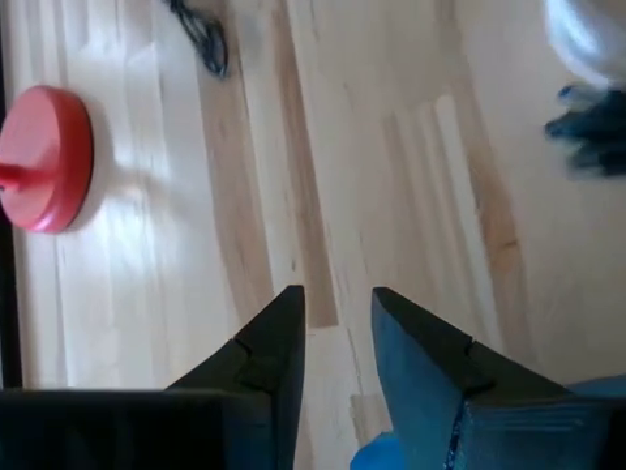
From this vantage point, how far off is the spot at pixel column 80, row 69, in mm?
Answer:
Maybe 422mm.
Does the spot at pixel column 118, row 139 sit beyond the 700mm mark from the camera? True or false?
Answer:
False
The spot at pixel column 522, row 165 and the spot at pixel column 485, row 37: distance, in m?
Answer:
Estimated: 0.072m.
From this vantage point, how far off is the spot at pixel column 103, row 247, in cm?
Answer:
Around 38.6cm.
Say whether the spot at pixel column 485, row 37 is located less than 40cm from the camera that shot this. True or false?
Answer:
True
